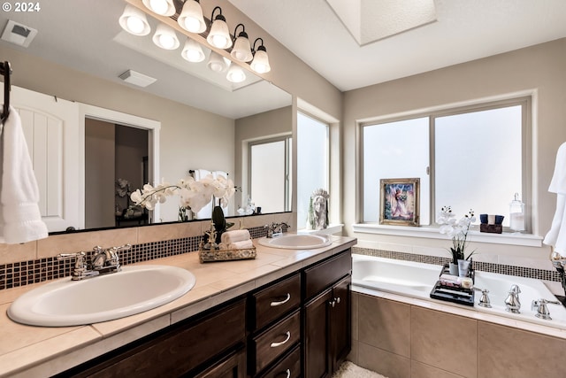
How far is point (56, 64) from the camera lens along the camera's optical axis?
0.99 metres

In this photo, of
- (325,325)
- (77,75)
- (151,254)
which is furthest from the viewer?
(325,325)

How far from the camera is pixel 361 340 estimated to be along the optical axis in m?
1.87

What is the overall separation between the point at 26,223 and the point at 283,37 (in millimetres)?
1965

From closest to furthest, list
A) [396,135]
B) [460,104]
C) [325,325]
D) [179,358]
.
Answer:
[179,358]
[325,325]
[460,104]
[396,135]

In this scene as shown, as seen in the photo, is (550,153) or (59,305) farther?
(550,153)

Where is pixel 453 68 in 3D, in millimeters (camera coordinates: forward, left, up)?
(2432, -1612, 1139)

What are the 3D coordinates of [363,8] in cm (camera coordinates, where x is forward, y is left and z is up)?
(202, -64, 142)

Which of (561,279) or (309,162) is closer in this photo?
(561,279)

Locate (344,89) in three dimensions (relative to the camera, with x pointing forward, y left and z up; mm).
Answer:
(3014, -721, 1162)

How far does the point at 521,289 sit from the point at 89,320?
2.60 metres

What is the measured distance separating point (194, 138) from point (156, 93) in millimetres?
295

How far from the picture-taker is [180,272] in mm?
968

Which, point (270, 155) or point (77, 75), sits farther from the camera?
point (270, 155)

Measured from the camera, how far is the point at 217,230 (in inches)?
51.9

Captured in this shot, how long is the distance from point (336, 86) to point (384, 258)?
1.97 meters

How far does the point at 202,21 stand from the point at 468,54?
225 centimetres

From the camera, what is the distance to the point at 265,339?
104 centimetres

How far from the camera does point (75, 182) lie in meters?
1.02

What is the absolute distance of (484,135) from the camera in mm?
2443

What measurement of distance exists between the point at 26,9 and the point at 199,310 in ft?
4.02

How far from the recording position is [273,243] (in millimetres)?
1739

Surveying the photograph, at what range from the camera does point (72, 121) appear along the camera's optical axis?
102 cm
